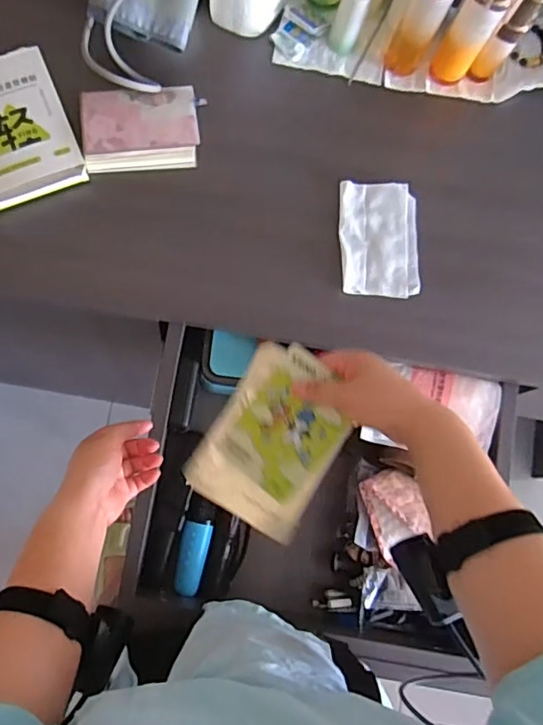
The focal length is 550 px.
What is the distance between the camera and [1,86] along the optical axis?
0.633m

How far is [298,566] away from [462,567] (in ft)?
1.026

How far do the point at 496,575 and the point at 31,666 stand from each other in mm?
339

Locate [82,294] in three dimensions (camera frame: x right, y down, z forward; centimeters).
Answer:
(-23.0, -8.0, 64.8)

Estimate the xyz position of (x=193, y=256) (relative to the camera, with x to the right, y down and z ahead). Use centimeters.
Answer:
(-10.0, -12.9, 68.6)

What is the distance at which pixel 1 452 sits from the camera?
142.1 centimetres

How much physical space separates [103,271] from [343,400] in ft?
1.099

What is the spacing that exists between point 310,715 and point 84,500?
257 millimetres

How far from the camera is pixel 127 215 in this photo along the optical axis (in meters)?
0.661

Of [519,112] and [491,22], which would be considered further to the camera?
[519,112]

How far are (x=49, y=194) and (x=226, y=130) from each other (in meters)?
0.228

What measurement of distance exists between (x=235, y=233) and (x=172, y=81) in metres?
0.202

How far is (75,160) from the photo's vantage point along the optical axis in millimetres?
634

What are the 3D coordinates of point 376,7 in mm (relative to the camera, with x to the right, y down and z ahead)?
(122, -432, 740)

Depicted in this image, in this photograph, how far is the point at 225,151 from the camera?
2.263 feet

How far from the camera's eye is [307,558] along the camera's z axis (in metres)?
0.692

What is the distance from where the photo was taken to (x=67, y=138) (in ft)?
2.080

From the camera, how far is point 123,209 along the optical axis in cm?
65.8

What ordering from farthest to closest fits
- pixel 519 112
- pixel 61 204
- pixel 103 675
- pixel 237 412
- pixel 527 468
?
pixel 527 468 > pixel 519 112 > pixel 61 204 > pixel 237 412 > pixel 103 675

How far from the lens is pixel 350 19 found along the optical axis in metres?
0.688

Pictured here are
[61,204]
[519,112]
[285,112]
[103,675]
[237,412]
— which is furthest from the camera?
[519,112]

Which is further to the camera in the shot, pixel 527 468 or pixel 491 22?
pixel 527 468

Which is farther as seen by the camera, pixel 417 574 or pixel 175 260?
pixel 175 260
